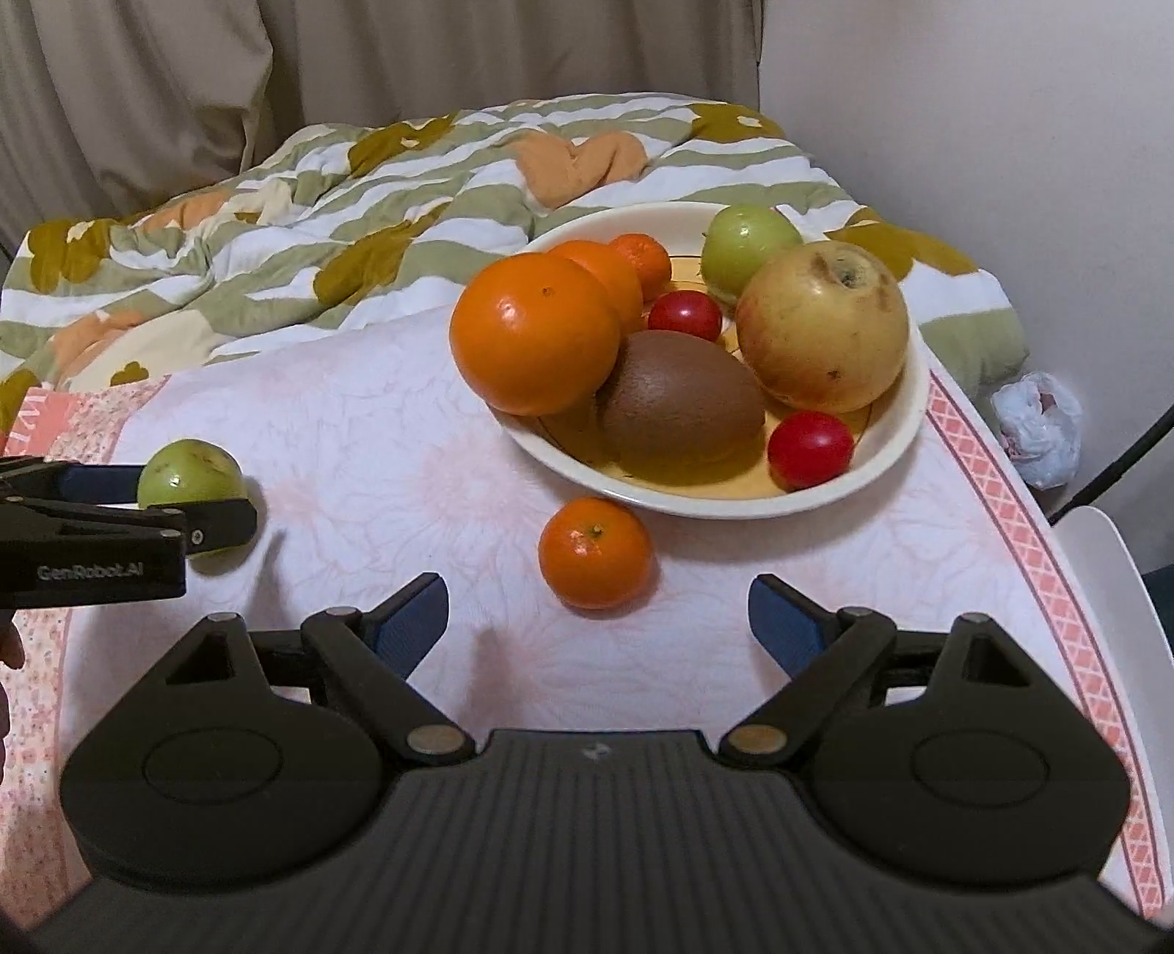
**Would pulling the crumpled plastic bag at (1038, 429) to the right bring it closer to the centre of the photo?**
no

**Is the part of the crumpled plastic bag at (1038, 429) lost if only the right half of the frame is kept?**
no

